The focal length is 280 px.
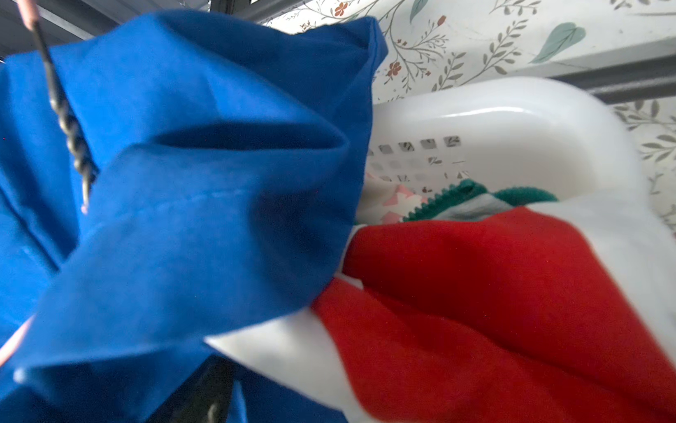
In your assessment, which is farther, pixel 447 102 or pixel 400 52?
pixel 400 52

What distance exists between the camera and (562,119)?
9.7 centimetres

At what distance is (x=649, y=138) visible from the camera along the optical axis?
0.153 m

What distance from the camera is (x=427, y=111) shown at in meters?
0.123

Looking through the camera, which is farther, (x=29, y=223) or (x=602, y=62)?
(x=602, y=62)

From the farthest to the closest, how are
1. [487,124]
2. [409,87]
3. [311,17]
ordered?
[311,17] → [409,87] → [487,124]

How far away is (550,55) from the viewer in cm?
18.5

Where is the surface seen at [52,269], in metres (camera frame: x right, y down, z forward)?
(-0.110, 0.021, 0.108)

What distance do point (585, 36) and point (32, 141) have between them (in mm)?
290

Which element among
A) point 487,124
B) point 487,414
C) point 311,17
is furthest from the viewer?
point 311,17

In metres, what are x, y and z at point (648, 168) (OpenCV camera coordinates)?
(0.171, -0.022, 0.152)

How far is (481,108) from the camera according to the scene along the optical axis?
0.365 feet

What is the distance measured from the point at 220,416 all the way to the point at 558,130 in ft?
0.451

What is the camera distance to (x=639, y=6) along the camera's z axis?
165 millimetres

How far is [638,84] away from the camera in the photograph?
0.447 ft

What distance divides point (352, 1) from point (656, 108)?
0.860ft

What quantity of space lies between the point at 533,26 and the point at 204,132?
234mm

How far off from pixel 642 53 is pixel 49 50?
286 millimetres

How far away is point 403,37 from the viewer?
24.9 cm

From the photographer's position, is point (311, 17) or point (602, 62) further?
point (311, 17)

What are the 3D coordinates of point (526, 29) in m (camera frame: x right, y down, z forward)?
(0.136, -0.122, 0.196)

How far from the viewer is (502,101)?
107mm
